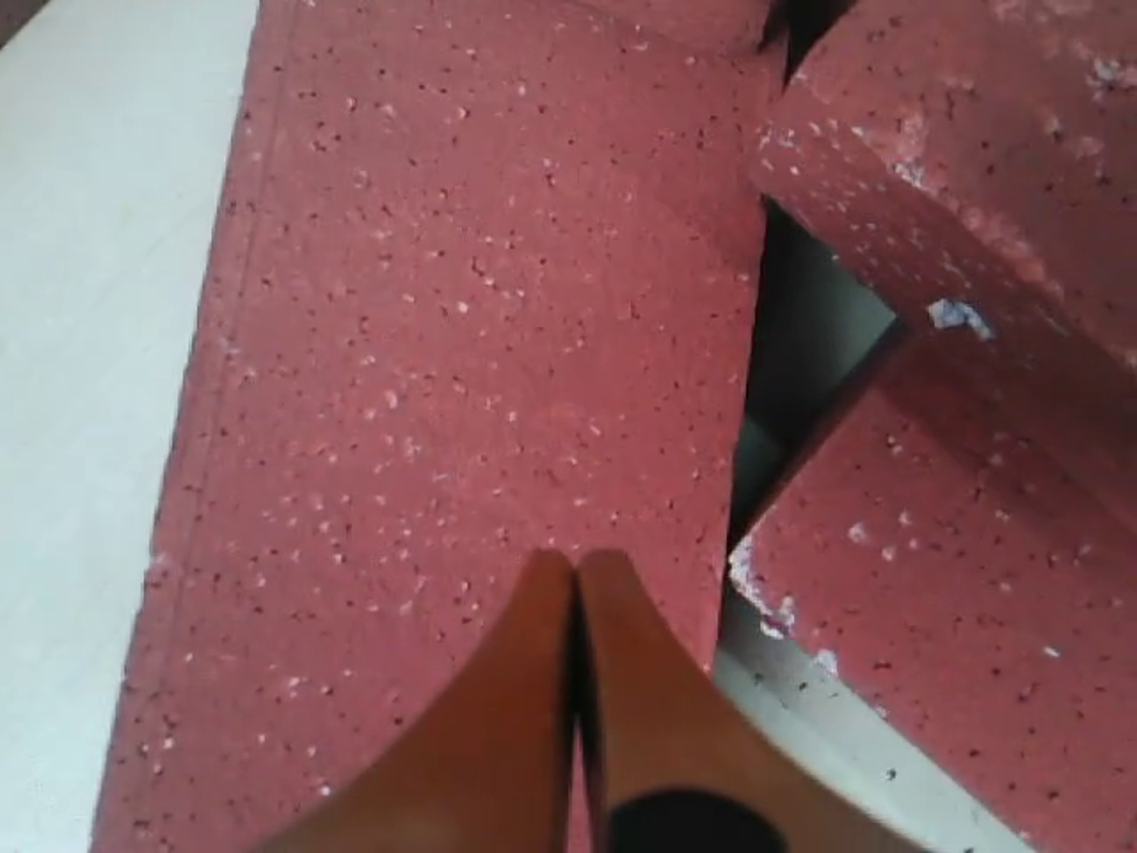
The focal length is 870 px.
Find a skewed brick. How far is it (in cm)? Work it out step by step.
Position in the image: (462, 356)
Opposite edges: (184, 397), (731, 461)
Size in the image = √((731 − 184)² + (461 − 397)²) = 551 px
Real size ≈ 11.7 cm
Distance = focal length × real size / size in the image = 870 × 11.7 / 551 = 18.5 cm
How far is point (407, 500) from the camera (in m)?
0.182
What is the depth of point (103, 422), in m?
0.239
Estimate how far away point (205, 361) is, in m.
0.189
